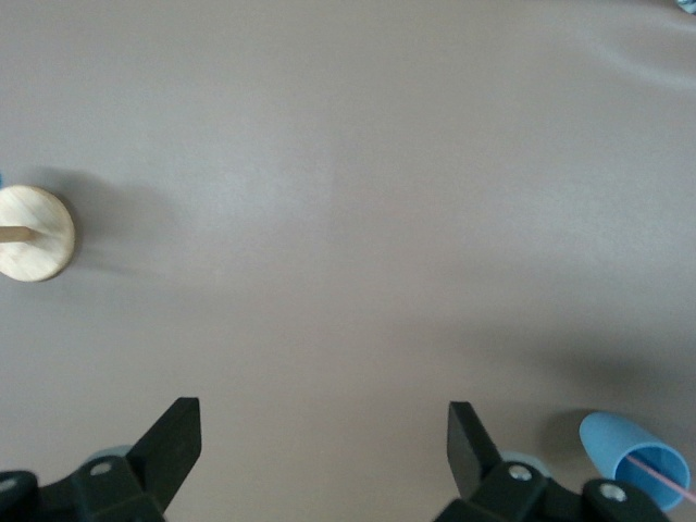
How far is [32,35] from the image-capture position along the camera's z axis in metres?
0.55

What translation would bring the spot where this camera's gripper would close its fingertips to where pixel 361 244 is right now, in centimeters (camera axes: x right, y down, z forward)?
(2.3, -9.0, 38.1)

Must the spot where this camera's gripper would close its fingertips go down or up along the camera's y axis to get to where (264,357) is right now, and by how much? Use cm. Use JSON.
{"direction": "down", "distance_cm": 6.2}

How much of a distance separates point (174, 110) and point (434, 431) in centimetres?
54.6

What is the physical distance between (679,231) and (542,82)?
0.816ft

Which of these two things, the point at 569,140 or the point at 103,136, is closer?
the point at 569,140

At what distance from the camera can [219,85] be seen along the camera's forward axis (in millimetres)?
537

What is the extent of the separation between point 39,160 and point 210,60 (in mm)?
272

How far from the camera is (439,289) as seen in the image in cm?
54.4

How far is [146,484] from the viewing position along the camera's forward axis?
4.50 inches

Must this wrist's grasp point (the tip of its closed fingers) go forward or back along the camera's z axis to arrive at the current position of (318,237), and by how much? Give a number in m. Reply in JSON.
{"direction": "forward", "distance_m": 0.384}

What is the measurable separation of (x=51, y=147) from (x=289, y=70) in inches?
13.37

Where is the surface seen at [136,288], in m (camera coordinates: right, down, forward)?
(-0.295, 0.032, 0.576)

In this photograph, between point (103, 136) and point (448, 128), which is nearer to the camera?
point (448, 128)

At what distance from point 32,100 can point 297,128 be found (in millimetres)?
361

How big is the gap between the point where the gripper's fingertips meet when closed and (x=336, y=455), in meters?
0.46

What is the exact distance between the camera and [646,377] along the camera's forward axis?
0.54 metres

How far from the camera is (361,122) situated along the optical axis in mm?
529

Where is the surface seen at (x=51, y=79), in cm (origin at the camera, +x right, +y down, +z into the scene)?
(-39.7, -24.6, 55.3)

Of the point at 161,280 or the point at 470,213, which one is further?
the point at 161,280

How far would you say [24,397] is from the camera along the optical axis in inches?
23.88

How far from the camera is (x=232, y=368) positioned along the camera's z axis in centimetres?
57.7

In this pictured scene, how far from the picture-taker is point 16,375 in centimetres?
60.4

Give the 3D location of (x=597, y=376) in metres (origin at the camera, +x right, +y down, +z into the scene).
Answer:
(0.318, 0.144, 0.540)

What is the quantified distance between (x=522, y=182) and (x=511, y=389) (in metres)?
0.27
